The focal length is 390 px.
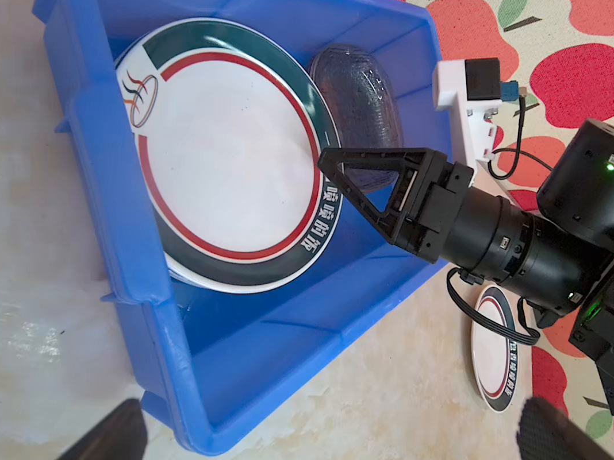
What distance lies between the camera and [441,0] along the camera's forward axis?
0.47 m

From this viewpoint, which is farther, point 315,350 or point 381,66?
point 381,66

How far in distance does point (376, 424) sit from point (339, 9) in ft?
1.27

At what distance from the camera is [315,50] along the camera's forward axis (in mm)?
390

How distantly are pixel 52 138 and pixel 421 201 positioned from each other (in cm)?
23.4

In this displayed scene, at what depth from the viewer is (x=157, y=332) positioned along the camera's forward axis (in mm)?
181

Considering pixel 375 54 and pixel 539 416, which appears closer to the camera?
pixel 539 416

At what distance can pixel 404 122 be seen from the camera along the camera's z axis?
446mm

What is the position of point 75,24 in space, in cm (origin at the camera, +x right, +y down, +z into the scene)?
(-9.8, -8.2, 16.5)

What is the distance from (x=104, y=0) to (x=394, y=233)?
219mm

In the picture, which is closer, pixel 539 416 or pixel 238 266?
pixel 539 416

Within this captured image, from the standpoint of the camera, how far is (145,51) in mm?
243

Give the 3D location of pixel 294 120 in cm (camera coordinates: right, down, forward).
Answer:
(-1.0, -8.7, 31.7)

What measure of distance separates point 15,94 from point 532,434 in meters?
0.29

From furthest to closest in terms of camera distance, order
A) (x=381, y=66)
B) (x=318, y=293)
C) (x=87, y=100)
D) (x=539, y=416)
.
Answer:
(x=381, y=66) > (x=318, y=293) > (x=87, y=100) > (x=539, y=416)

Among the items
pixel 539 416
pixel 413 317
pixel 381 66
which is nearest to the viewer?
pixel 539 416

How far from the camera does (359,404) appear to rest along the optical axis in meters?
0.41

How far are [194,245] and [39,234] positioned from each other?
3.34 inches

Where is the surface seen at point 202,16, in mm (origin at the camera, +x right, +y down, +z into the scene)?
(-73, -142, 266)

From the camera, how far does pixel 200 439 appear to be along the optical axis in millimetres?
188

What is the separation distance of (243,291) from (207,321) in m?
0.05

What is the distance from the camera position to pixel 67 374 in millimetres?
241

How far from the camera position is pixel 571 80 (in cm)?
54.4
